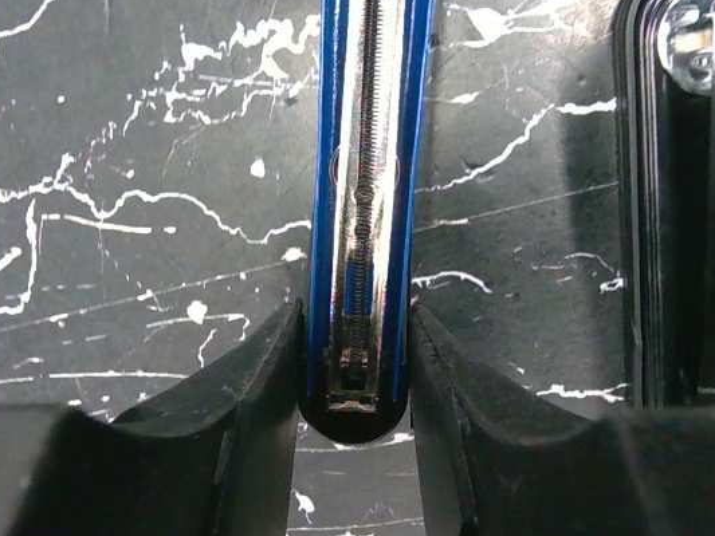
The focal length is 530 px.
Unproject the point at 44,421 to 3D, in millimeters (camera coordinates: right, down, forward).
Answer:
(-21, 10, 36)

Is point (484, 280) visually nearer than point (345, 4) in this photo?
No

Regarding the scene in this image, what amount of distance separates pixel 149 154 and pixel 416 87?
3.34 inches

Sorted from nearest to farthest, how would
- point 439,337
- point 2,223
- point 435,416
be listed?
point 435,416 → point 439,337 → point 2,223

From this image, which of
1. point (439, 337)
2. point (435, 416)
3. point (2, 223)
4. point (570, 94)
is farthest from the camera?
point (2, 223)

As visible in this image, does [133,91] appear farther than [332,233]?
Yes

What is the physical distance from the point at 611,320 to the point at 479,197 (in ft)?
0.169

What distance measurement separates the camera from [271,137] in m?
0.149

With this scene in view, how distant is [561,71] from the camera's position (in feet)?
0.446

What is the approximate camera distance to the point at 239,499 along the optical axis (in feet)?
0.251

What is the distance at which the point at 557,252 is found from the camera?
0.146 metres

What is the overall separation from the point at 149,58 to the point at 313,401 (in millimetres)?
107

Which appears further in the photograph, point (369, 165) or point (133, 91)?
point (133, 91)

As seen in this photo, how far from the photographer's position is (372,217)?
0.398 ft

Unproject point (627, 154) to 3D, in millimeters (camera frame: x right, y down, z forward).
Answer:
(72, -30, 137)

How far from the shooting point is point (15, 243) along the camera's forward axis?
0.548 ft

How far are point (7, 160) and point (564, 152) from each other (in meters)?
0.166

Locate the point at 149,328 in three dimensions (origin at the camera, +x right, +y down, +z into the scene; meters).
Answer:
(-0.066, 0.019, 0.167)

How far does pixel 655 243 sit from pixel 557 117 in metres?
0.042

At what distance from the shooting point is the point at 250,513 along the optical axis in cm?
8.4

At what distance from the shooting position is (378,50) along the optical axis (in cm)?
11.3

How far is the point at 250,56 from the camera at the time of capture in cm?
14.5
